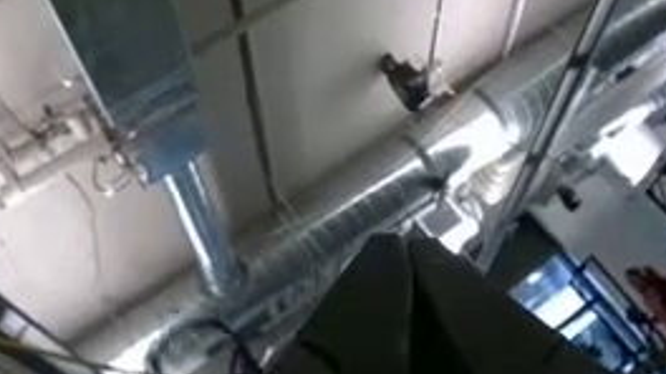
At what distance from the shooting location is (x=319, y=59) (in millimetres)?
4005

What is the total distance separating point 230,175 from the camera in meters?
4.439

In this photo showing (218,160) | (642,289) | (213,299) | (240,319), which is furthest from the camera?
(642,289)

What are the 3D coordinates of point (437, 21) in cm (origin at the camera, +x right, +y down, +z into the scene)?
(55.8, -88.5, 433.8)

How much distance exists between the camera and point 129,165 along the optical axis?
3405 millimetres

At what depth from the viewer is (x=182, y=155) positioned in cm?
341.8

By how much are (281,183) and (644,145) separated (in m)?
2.917

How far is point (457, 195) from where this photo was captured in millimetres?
5604

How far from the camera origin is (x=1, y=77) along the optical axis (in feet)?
9.700

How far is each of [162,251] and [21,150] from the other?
1.318m

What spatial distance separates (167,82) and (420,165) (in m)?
2.449

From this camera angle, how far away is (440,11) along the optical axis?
4.256m

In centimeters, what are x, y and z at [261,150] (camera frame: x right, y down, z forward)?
(-38.6, -20.1, 441.1)

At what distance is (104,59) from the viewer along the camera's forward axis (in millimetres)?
2636

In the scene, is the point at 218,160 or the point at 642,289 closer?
the point at 218,160

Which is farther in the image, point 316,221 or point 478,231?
point 478,231

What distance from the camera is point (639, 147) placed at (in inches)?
240.24

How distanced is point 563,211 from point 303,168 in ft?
7.764

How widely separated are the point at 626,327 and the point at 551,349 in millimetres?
6201

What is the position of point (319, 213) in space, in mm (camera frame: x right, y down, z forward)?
(-84, 153, 4984)

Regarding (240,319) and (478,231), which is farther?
(478,231)

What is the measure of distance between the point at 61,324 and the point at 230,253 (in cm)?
96.0

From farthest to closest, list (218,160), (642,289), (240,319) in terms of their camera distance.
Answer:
(642,289), (240,319), (218,160)
